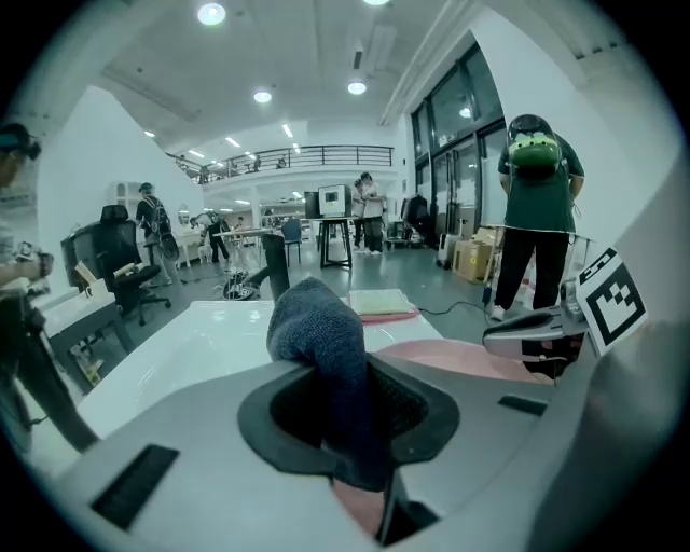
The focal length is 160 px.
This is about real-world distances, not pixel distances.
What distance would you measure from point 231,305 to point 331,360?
1.398 feet

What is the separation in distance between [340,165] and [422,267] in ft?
14.430

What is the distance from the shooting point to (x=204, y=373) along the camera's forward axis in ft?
0.640

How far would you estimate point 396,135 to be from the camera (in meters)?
4.427

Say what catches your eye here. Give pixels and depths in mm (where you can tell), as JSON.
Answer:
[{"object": "cloth", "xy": [320, 336], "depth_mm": 87}, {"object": "plate", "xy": [453, 356]}, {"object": "person", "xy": [539, 215]}]

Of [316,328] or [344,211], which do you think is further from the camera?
[344,211]

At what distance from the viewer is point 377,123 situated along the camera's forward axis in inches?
173.61

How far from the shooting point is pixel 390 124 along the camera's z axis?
174.60 inches

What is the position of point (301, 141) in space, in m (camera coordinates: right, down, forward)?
(-1.353, -4.369, 4.511)

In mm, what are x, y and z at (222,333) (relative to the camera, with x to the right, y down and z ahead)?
(-250, 127, 288)

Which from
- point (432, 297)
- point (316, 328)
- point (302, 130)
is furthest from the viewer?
point (302, 130)

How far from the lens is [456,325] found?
103.9 cm

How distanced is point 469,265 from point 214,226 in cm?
439.5

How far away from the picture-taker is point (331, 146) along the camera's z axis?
181.77 inches

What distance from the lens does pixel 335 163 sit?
15.828 feet

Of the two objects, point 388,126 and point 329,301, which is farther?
point 388,126

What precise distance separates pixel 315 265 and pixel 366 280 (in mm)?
1013

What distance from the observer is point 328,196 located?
2.240m
